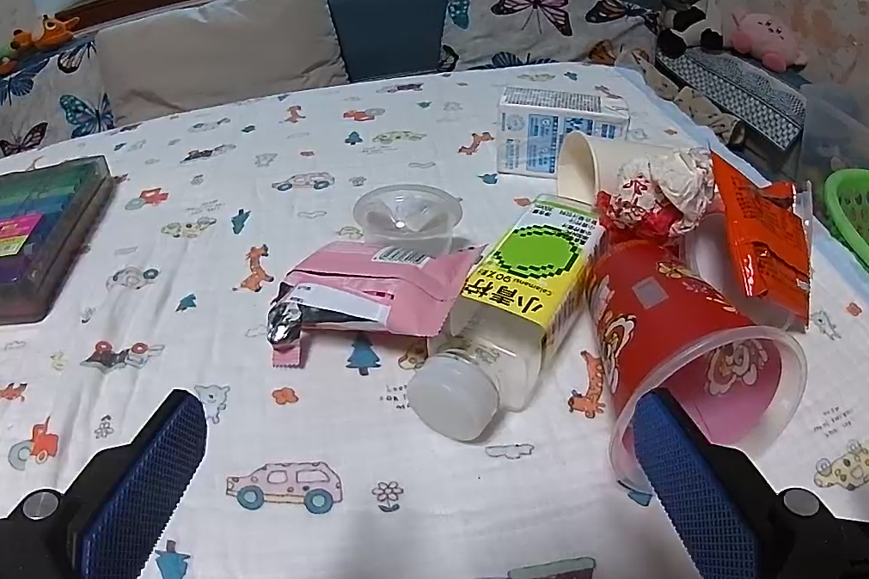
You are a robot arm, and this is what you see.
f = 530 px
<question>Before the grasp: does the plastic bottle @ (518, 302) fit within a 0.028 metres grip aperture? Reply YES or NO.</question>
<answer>NO</answer>
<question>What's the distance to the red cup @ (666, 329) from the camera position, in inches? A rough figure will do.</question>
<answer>7 inches</answer>
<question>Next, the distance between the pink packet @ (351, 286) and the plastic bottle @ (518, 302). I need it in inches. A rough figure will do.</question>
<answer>3 inches</answer>
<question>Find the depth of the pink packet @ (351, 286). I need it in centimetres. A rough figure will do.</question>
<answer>27 centimetres</answer>
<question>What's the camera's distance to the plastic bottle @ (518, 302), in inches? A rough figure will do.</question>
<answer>10 inches</answer>
